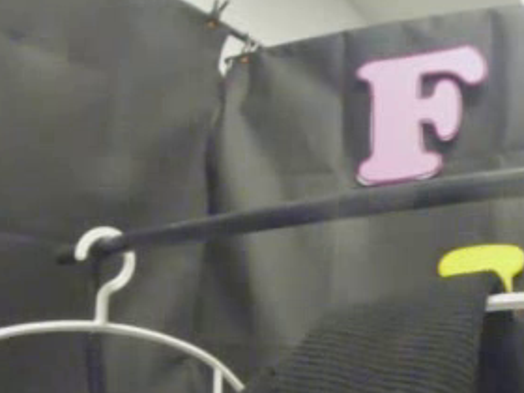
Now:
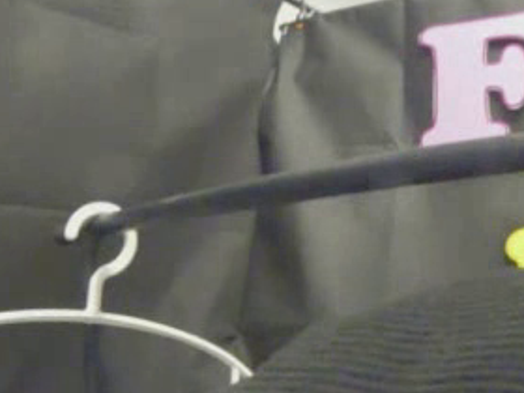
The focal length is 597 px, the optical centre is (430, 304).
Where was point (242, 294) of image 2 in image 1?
[193, 315]
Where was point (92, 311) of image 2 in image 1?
[102, 322]
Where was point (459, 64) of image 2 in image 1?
[394, 98]
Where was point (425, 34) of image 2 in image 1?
[363, 69]
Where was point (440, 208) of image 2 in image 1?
[379, 237]
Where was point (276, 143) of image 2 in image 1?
[222, 172]
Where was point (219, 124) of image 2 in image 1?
[170, 154]
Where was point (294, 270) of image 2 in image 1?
[242, 293]
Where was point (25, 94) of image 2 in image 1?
out of view
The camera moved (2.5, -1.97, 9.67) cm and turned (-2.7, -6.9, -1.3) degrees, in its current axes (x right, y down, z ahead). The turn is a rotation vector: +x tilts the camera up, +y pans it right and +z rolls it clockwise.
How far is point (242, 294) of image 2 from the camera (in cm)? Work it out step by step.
Same point in image 1: (193, 315)
Lens distortion: too large to triangulate
Estimated depth: about 122.0 cm
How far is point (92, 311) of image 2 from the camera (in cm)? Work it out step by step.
Same point in image 1: (102, 322)
Lens distortion: too large to triangulate
Estimated depth: about 42.3 cm
